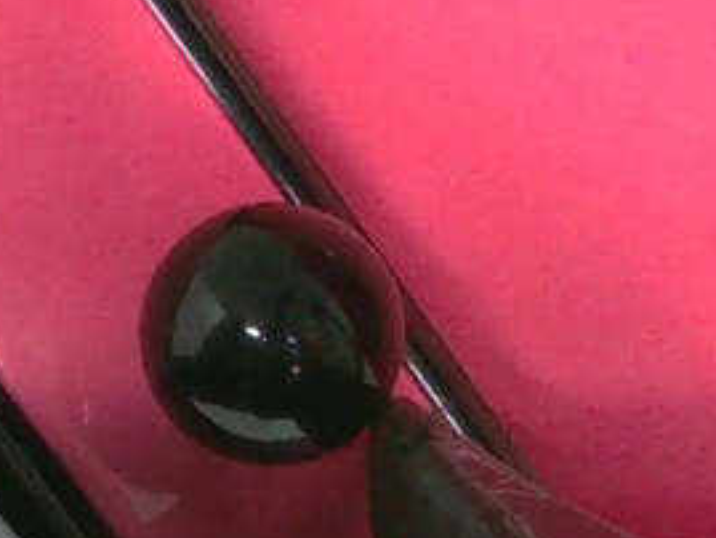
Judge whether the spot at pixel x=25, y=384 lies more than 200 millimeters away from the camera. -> No.
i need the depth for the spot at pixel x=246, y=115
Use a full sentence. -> The distance between the lens and the spot at pixel x=246, y=115 is 156 millimeters.
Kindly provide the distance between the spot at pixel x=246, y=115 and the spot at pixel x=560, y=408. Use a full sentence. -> The straight-line distance between the spot at pixel x=246, y=115 and the spot at pixel x=560, y=408 is 83 millimeters.
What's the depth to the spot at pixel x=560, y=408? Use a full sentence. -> The camera's distance to the spot at pixel x=560, y=408 comes out to 206 millimeters.
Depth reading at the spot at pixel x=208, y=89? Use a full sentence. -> The spot at pixel x=208, y=89 has a depth from the camera of 154 millimeters.
